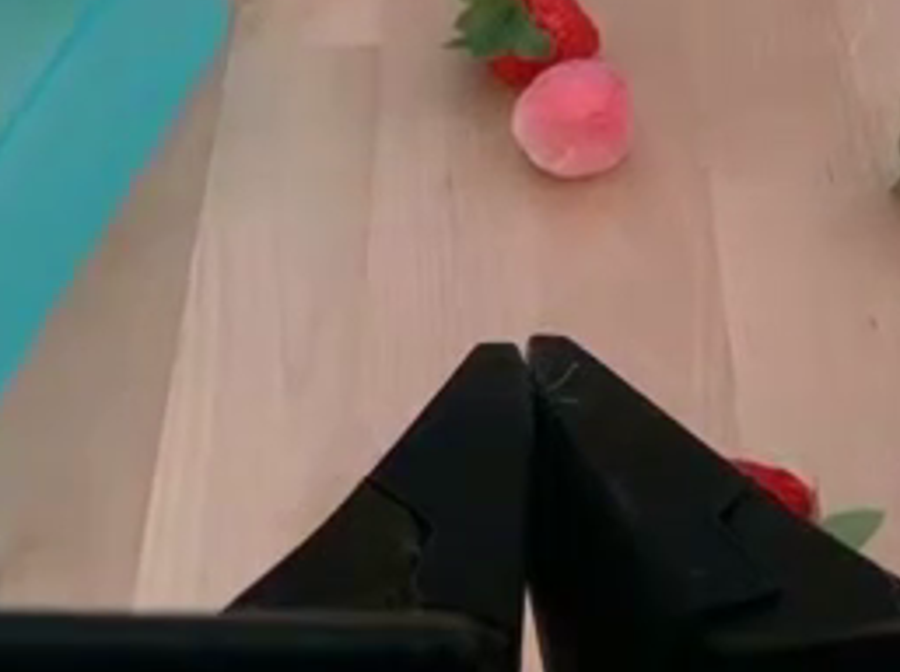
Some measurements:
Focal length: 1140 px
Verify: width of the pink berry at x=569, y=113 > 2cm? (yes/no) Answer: yes
